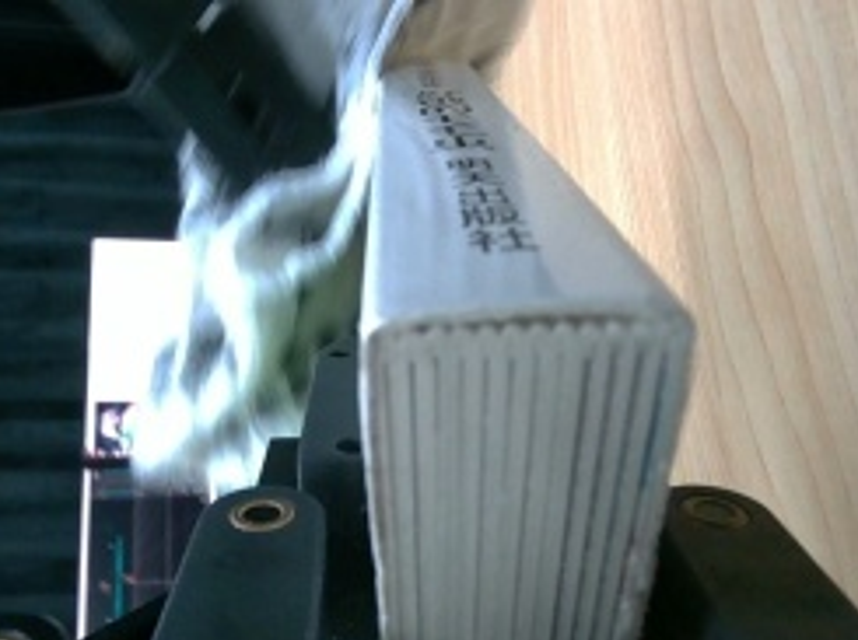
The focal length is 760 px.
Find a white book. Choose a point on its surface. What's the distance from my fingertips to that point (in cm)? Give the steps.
Where the fingertips would meet: at (463, 433), depth ≈ 11.2 cm
White book: at (527, 333), depth ≈ 5.3 cm
Forward = object depth − fingertip depth = 5.3 − 11.2 = -5.9 cm
Right of the fingertips ≈ -0.1 cm
Down from the fingertips ≈ -0.8 cm
Distance = √(forward² + right² + down²) = √((-5.9)² + (-0.1)² + (-0.8)²) = 6.0 cm
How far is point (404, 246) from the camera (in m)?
0.064
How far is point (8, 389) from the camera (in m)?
2.069
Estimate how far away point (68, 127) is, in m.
2.342
